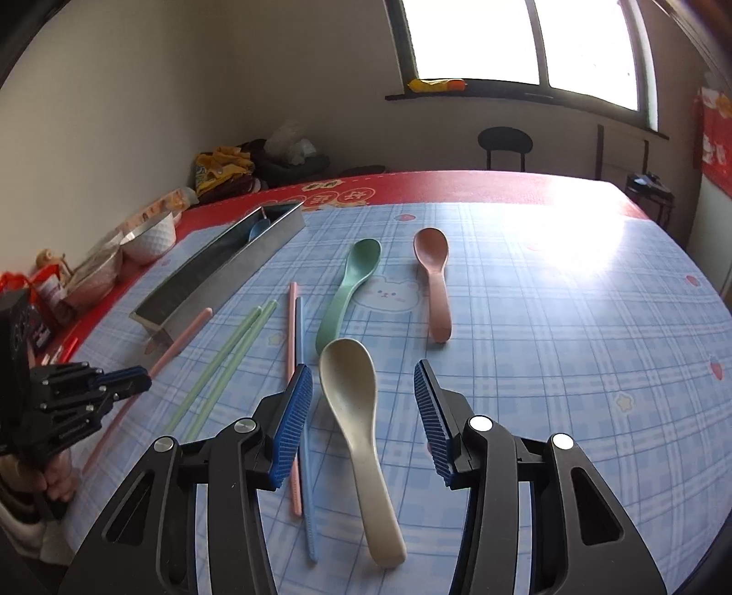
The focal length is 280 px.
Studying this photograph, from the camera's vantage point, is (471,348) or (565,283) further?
(565,283)

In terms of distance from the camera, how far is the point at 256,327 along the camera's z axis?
0.820 ft

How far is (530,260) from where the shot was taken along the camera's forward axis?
26.0 cm

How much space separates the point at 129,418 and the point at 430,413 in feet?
0.894

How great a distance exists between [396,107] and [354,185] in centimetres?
80.2

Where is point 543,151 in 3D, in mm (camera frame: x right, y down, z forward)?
(834, -698, 957)

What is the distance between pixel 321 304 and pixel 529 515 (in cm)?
23.8

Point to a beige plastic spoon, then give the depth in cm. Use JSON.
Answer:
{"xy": [355, 412], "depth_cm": 15.8}

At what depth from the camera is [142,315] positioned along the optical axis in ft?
0.868

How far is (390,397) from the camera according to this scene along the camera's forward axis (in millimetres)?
177

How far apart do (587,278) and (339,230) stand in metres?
0.319

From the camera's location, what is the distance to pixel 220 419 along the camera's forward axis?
18.1 cm

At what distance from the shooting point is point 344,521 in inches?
4.67

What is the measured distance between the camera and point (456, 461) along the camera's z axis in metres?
0.066

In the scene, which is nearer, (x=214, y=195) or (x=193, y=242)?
(x=193, y=242)

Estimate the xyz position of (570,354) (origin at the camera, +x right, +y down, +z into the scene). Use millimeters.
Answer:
(156, 38, 166)

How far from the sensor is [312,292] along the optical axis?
0.932 ft

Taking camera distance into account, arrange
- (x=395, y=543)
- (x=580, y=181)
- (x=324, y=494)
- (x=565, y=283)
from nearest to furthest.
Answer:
(x=395, y=543) < (x=324, y=494) < (x=565, y=283) < (x=580, y=181)
